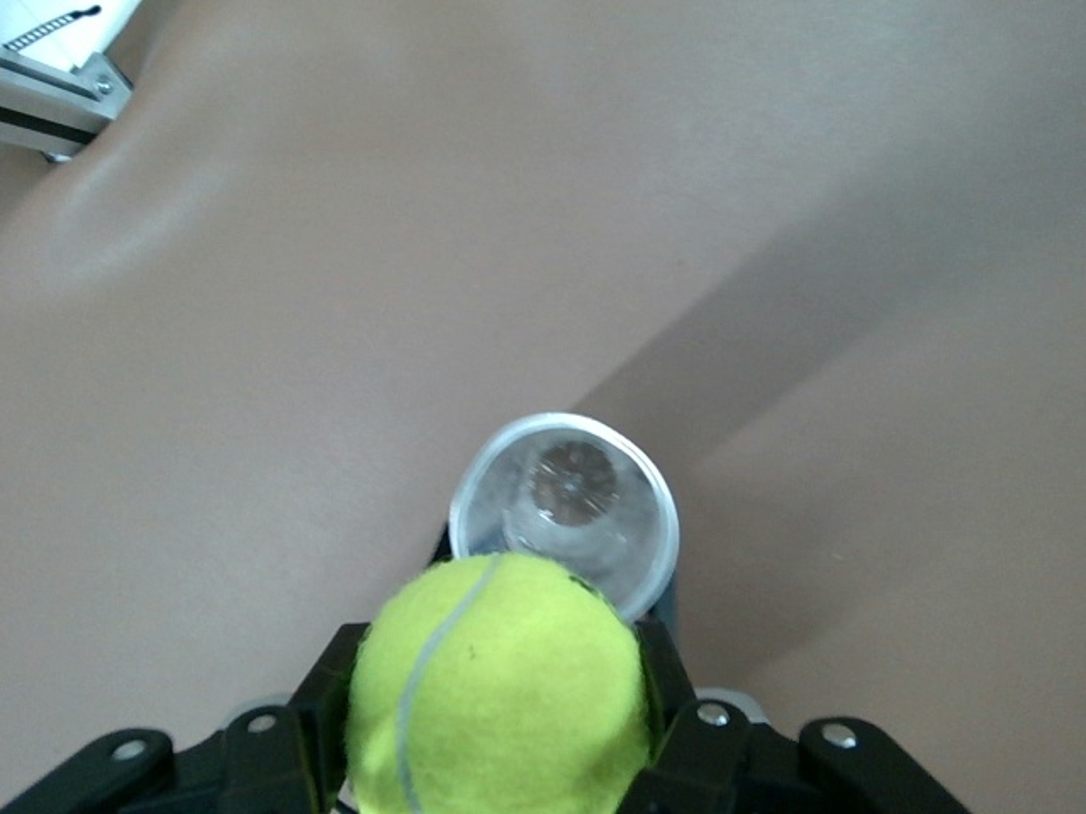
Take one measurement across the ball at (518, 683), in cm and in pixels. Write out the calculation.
Real span ≈ 5.6 cm
Endpoints: (352, 683), (643, 683)
Apparent span = 643 − 352 = 291 px
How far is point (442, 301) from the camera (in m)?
0.422
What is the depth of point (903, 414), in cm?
39.7
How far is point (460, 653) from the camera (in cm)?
11.5
